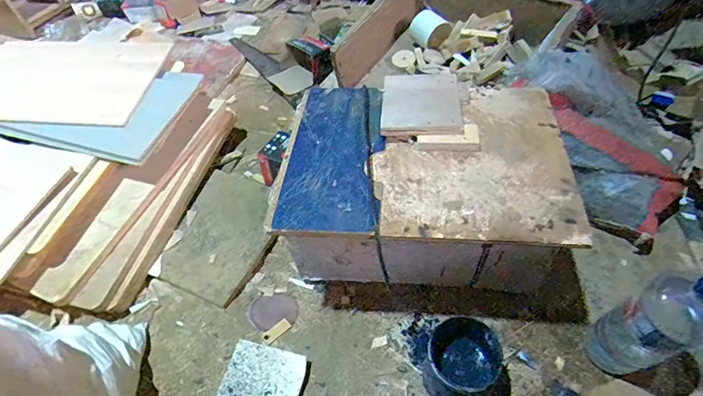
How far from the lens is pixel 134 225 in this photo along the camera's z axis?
82.3 cm

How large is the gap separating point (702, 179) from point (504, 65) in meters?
0.450

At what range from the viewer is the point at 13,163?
81.3 cm

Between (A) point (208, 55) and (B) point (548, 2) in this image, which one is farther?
(A) point (208, 55)

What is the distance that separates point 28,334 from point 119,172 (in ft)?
1.348

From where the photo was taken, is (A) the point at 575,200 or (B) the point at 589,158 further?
(B) the point at 589,158

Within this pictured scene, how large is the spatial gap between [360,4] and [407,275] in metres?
1.079

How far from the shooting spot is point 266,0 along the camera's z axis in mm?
1528

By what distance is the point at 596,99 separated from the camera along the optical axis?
31.39 inches

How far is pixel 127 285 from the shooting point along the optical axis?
787mm

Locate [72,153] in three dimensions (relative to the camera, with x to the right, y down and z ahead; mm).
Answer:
(-567, -91, 819)

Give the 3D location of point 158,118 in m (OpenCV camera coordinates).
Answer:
(-0.413, -0.170, 0.863)

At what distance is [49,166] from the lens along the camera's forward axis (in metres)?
0.800

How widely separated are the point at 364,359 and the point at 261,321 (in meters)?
0.209

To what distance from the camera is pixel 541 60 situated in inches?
32.43

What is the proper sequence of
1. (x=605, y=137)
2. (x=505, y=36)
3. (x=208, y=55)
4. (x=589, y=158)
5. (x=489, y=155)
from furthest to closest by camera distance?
(x=208, y=55) → (x=505, y=36) → (x=605, y=137) → (x=589, y=158) → (x=489, y=155)

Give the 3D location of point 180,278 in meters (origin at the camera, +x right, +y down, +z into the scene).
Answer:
(-0.345, 0.163, 0.815)

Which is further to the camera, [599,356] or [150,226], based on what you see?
[150,226]

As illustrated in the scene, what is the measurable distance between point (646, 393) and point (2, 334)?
0.908 m

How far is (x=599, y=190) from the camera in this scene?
805 mm

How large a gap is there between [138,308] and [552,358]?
77.0 cm

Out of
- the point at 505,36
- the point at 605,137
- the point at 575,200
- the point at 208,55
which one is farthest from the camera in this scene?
the point at 208,55

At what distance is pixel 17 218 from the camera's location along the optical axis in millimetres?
740
